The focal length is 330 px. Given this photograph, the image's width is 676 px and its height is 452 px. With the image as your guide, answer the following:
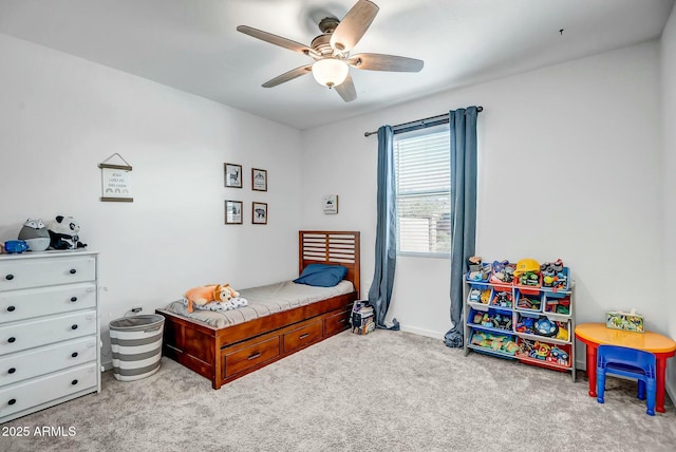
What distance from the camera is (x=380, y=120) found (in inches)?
155

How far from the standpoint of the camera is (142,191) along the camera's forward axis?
3.07 metres

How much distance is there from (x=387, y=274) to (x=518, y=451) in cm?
215

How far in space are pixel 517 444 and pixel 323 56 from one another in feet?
8.63

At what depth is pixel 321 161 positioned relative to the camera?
4531 millimetres

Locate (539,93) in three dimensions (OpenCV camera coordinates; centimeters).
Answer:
(181, -119, 293)

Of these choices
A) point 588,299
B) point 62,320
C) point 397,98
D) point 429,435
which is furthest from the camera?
point 397,98

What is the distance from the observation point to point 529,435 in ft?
6.22

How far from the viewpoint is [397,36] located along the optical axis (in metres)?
2.38

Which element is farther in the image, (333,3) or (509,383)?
(509,383)

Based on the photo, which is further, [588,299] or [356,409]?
[588,299]

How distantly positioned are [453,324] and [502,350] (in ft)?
1.71

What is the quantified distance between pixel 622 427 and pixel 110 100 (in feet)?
14.6

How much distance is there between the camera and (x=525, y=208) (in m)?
3.00

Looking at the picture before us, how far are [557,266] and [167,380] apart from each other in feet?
10.9

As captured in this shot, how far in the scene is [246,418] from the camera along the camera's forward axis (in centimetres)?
210

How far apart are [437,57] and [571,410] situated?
2.76 metres

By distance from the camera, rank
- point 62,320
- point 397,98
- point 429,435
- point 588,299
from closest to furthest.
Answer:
point 429,435 → point 62,320 → point 588,299 → point 397,98

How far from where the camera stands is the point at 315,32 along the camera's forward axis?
2.31 m

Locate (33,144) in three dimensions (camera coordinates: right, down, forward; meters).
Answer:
(-2.33, -0.63, 2.49)

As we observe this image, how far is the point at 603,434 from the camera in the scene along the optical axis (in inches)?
74.3

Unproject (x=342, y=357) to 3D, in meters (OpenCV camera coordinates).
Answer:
(0.04, 1.23, 3.05)
